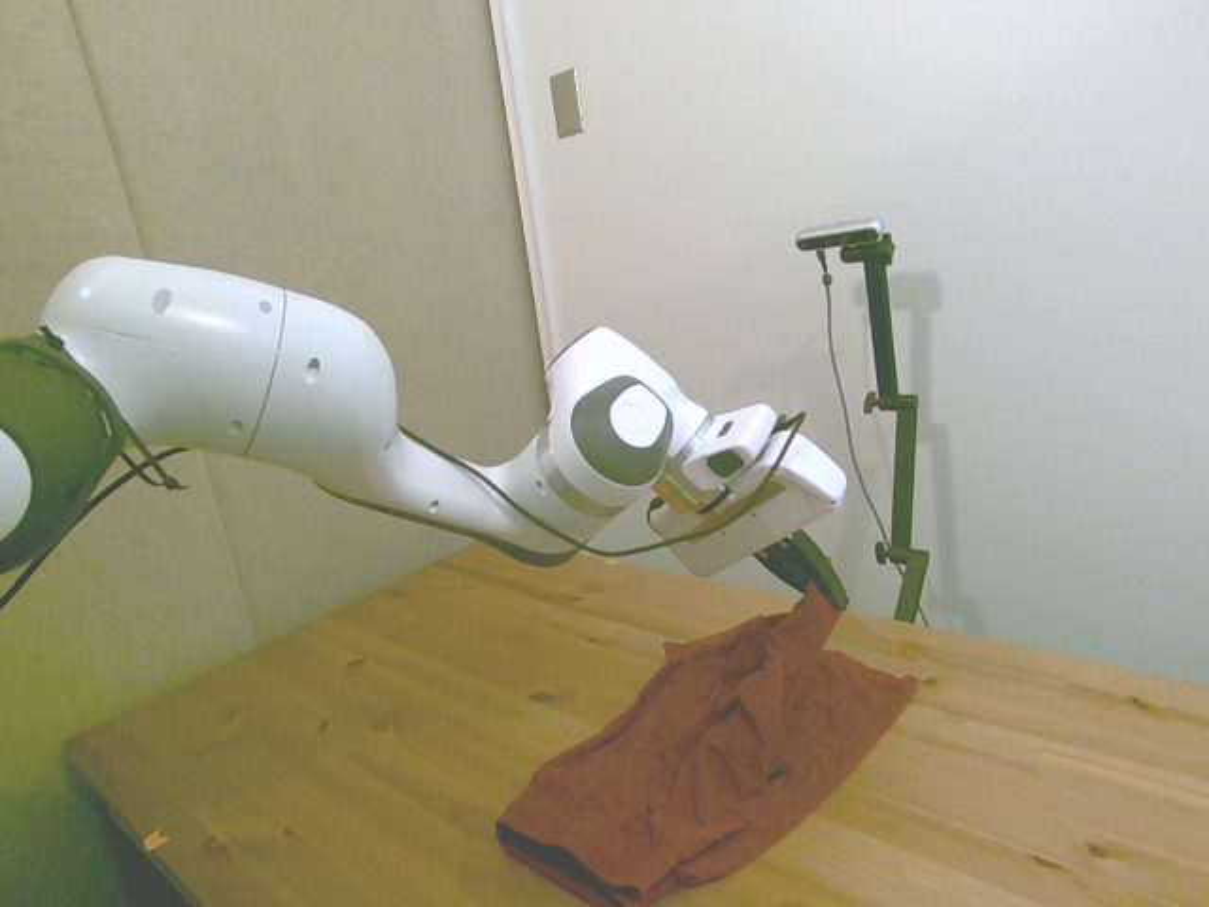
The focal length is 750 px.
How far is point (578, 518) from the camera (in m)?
0.595
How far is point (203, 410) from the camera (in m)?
0.419
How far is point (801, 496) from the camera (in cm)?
62.4
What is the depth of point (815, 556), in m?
0.684
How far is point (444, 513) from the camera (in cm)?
59.1
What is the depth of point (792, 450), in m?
0.612
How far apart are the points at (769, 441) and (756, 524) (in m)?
0.085
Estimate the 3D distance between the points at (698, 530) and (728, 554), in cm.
3.7
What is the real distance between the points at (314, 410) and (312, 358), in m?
0.031
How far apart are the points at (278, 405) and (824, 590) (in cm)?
49.3
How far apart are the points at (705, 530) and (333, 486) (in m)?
0.345
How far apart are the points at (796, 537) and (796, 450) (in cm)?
9.8
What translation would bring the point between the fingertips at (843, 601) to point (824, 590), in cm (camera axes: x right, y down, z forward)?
-2.2, -1.3, -1.3
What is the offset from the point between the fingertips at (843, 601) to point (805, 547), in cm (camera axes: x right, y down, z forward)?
-4.2, -5.4, -2.3
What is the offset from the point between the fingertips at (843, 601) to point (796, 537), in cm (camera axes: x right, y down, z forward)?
-5.2, -6.4, -3.1
